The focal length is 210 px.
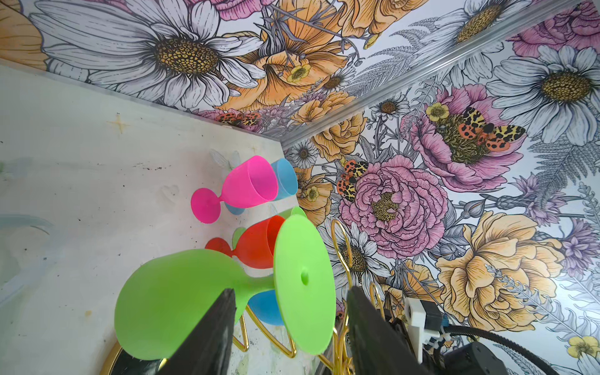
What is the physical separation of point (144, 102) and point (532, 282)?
42.63 inches

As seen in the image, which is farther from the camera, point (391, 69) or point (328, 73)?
point (391, 69)

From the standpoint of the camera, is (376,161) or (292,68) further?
(376,161)

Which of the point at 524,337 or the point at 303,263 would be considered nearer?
the point at 303,263

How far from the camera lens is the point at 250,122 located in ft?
2.251

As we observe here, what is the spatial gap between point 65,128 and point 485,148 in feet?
3.198

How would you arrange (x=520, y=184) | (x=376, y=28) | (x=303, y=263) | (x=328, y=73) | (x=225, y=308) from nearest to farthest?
(x=225, y=308)
(x=303, y=263)
(x=376, y=28)
(x=328, y=73)
(x=520, y=184)

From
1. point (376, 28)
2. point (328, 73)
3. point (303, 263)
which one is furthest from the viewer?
point (328, 73)

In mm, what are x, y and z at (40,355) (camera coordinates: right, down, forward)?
(-266, 173, 223)

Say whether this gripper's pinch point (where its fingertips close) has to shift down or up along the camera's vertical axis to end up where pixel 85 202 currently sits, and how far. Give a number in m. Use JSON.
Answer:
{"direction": "up", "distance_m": 0.023}

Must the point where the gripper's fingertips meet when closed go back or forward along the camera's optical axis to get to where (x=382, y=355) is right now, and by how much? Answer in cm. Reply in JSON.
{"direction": "back", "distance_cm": 2.7}

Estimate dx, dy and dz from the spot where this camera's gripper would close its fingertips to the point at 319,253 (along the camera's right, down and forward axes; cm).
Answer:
(2.1, 0.1, 6.6)

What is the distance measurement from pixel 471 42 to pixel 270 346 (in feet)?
3.163

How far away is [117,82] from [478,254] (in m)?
1.011

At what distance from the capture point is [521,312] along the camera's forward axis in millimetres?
617

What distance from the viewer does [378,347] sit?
2.72 inches

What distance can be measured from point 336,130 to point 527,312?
2.567ft

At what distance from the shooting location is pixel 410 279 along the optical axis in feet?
2.446

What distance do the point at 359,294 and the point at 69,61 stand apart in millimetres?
473

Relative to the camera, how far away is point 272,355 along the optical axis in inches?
19.23

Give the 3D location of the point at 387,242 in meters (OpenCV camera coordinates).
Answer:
(0.350, 0.214, 0.777)

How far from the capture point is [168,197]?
39.4 cm

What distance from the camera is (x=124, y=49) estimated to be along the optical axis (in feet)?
1.063

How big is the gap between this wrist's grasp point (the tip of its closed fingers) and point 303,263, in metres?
0.044

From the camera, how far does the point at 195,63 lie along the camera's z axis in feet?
1.289

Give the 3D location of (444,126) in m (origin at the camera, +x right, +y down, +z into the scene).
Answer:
(0.498, -0.165, 0.688)

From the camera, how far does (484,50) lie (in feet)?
2.096
